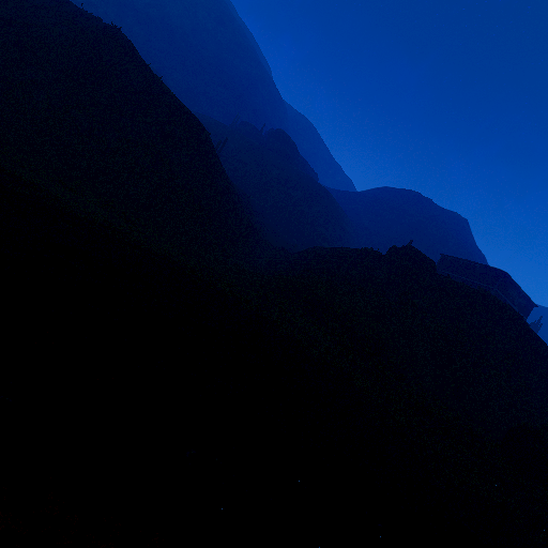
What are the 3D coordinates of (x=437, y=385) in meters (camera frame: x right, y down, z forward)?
(9.13, 6.24, 19.66)

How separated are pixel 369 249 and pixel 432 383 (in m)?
16.1

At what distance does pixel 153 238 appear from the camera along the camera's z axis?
56.8 ft

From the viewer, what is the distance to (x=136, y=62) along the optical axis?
95.6 ft

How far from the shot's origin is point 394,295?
24.9 m

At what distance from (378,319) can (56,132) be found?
2330 cm

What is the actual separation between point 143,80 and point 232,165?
30372 millimetres

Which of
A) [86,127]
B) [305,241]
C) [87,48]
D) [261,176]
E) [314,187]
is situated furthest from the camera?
[314,187]

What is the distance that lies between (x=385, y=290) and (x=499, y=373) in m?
8.39

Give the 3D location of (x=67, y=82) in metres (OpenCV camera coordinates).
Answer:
(-14.00, -13.01, 22.55)

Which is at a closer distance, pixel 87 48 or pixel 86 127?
pixel 86 127

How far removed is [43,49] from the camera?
22.9 meters

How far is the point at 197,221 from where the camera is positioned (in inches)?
1017

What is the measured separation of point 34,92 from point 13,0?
13846 millimetres

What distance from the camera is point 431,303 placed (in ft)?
81.1

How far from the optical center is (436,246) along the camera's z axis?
249 ft

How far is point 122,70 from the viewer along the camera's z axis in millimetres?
28098

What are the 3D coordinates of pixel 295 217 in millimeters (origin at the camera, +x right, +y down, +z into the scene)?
(3647, -9583, 57712)

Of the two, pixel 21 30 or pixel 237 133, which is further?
pixel 237 133

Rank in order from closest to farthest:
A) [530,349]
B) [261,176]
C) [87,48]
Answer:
[530,349] < [87,48] < [261,176]

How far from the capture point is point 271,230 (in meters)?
47.3

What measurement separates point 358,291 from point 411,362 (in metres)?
6.33

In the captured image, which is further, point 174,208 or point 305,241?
point 305,241
